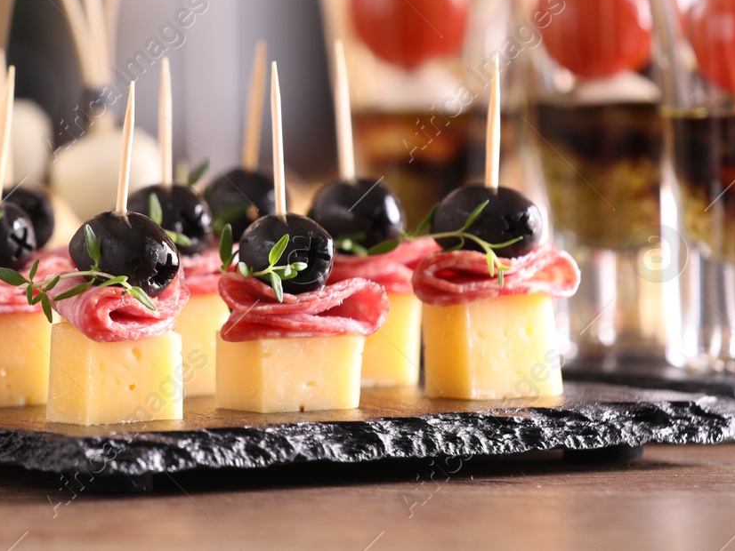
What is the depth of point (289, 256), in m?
0.750
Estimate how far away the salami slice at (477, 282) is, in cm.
76.3
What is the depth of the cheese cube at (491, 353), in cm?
76.3
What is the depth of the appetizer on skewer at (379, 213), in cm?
77.7
